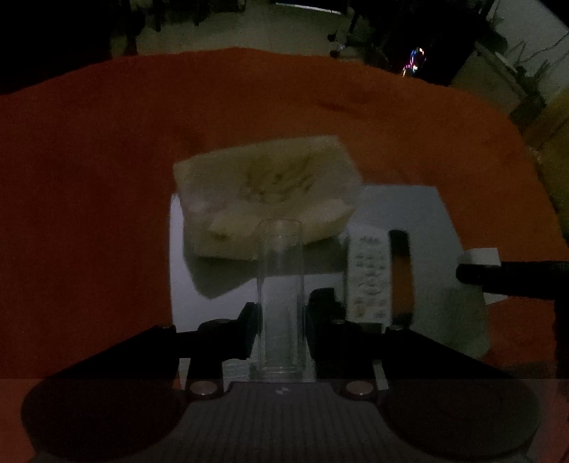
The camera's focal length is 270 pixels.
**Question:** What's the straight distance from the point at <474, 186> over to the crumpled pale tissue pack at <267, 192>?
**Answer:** 42.8cm

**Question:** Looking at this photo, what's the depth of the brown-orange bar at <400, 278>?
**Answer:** 25.7cm

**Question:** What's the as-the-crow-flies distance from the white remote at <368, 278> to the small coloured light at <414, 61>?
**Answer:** 133.2cm

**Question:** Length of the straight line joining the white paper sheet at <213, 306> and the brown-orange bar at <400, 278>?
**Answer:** 18.7cm

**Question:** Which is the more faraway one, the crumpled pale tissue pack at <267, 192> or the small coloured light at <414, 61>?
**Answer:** The small coloured light

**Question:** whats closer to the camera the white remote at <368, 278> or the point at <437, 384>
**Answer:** The point at <437, 384>

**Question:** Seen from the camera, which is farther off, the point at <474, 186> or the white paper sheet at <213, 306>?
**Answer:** The point at <474, 186>

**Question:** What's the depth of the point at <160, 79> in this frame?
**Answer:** 37.3cm

